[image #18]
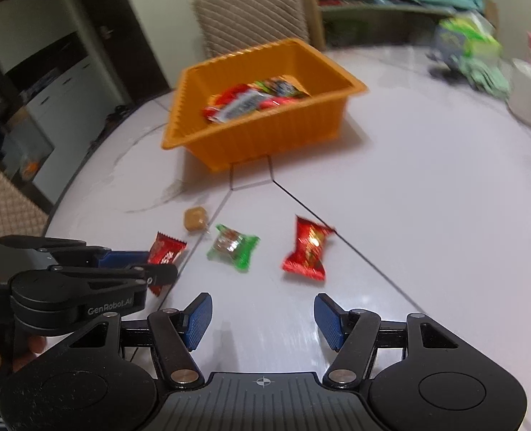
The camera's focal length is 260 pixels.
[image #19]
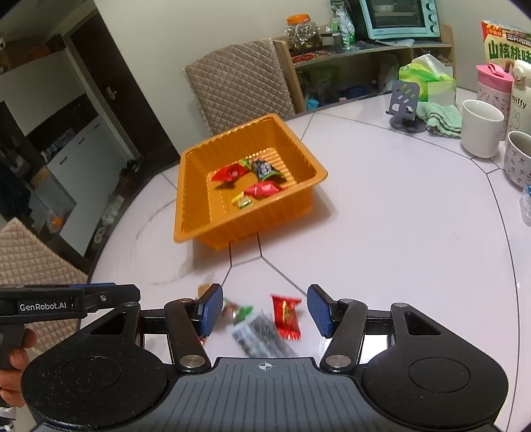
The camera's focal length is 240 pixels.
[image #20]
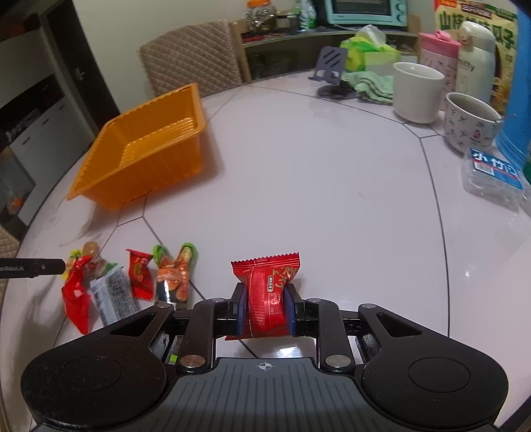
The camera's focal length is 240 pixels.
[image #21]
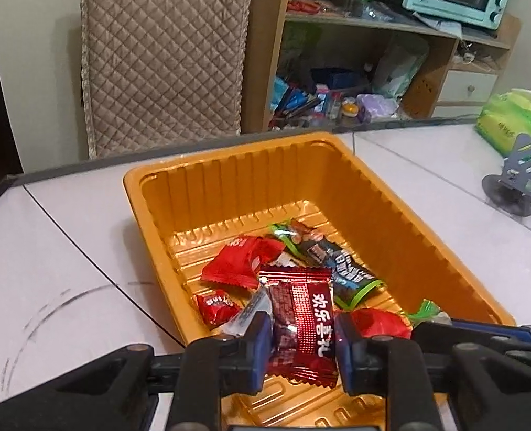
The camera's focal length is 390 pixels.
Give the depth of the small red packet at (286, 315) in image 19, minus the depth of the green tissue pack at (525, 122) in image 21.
-26.4 centimeters.
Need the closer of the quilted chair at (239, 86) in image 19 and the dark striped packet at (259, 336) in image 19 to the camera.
The dark striped packet.
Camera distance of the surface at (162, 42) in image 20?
81.5 centimeters.
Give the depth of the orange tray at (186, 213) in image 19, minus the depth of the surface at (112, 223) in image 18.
5.5 centimeters.
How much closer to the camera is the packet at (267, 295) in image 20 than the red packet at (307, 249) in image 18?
6.6 centimeters.
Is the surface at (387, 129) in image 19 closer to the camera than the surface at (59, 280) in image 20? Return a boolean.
False
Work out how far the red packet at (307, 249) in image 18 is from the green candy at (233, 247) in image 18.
6.1 centimeters.
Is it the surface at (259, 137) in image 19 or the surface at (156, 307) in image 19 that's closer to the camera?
The surface at (156, 307) in image 19.
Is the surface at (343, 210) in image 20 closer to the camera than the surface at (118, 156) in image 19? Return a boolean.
True
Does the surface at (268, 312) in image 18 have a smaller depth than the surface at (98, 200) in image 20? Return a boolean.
True
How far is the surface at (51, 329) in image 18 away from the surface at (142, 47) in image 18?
314.6 centimeters.
